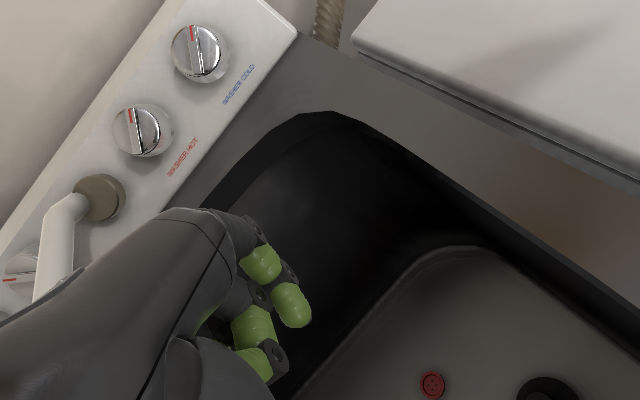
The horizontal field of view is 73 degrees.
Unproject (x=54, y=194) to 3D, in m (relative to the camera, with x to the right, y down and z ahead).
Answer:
(-0.243, -0.005, 0.398)

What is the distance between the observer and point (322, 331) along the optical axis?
534mm

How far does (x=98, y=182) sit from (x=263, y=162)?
14.9 centimetres

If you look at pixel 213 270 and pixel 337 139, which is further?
pixel 337 139

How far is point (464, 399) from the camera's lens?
0.44 metres

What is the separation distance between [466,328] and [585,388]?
119 mm

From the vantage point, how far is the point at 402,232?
0.49m

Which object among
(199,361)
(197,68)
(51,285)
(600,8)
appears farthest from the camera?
(197,68)

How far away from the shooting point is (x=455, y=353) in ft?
1.53

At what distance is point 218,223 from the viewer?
0.448 feet

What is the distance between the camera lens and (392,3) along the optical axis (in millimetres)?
391

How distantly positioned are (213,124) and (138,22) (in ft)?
0.49

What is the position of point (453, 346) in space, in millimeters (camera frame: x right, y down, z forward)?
(145, 159, 472)

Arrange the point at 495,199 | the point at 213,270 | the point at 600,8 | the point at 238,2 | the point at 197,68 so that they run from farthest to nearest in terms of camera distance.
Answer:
the point at 238,2 > the point at 197,68 > the point at 600,8 > the point at 495,199 > the point at 213,270

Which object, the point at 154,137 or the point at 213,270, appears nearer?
the point at 213,270

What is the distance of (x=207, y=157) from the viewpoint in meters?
0.40

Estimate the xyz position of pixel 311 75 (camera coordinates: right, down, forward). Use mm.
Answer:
(-7, -98, 341)

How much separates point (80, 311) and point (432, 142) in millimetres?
192

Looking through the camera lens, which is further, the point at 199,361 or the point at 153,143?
the point at 153,143

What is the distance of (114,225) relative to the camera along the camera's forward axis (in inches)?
15.98

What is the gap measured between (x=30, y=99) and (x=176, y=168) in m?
0.17

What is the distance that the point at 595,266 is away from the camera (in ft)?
0.53

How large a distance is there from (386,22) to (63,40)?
0.31m
